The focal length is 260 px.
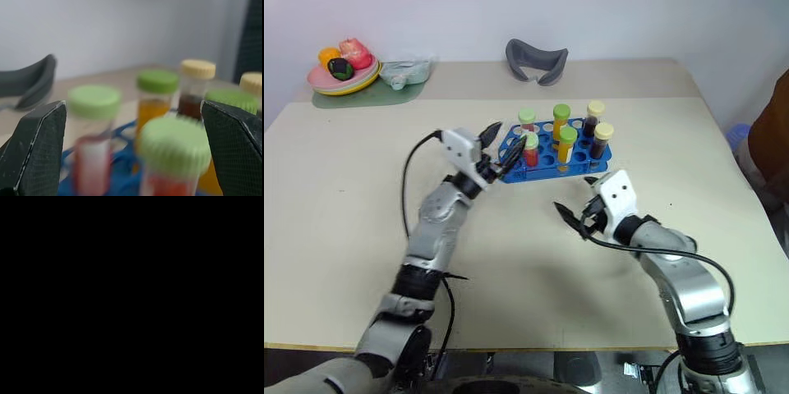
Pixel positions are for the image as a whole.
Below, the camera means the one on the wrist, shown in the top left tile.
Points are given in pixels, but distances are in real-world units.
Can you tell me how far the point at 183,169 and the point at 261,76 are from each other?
15.5cm

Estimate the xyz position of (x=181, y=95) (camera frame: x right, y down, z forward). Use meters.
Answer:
(0.052, -0.003, 0.280)

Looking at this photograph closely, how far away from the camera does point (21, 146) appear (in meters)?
0.064

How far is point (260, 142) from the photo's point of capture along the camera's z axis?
0.070 m

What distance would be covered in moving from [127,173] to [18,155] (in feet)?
0.566

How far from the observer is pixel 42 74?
449 mm

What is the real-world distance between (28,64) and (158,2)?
42.6 cm

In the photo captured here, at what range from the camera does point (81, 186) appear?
19.3 cm

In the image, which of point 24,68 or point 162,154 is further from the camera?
point 24,68

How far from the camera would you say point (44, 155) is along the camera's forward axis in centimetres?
7.3

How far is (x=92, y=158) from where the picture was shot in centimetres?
18.8

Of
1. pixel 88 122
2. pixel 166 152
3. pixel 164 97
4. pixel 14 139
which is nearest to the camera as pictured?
pixel 14 139

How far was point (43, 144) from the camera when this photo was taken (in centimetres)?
7.2

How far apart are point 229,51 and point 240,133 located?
41.73 inches

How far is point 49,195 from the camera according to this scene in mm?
77

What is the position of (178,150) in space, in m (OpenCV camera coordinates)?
(0.021, 0.024, 0.122)

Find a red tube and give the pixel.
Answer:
(171,188)

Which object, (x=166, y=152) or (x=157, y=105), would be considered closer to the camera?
(x=166, y=152)
